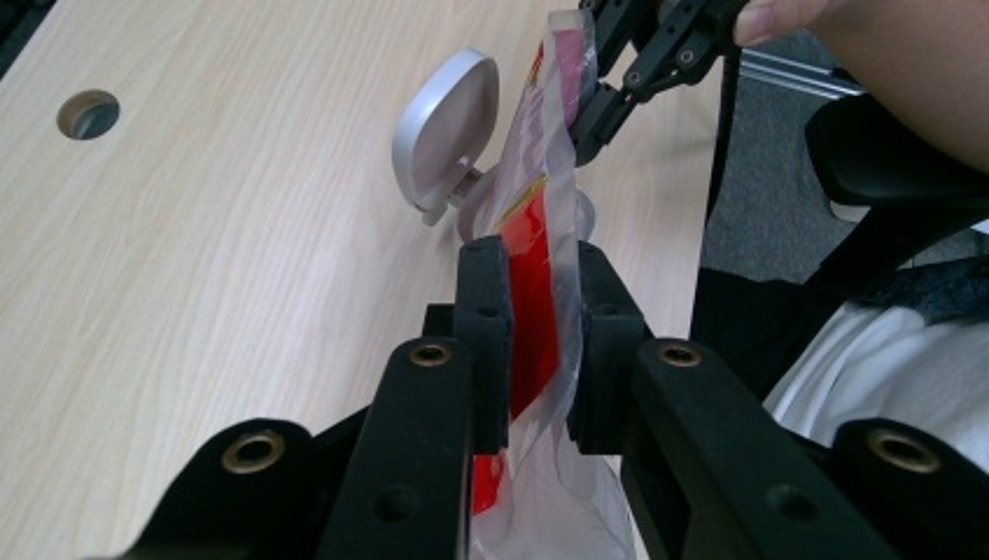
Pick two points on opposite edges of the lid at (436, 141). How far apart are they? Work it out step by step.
True size ~ 7.5 cm
Edge pixels: (403, 192), (491, 60)
Size in the image = sqrt((491 - 403)**2 + (192 - 60)**2) = 159 px
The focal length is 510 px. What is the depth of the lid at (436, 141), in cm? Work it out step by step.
Depth = focal length * true size / size in the image = 510 * 7.5 / 159 = 24.1 cm
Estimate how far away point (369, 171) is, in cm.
40.8
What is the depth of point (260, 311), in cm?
36.8
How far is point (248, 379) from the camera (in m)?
0.353
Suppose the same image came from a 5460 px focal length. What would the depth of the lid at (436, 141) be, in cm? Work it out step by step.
Depth = focal length * true size / size in the image = 5460 * 7.5 / 159 = 257.5 cm
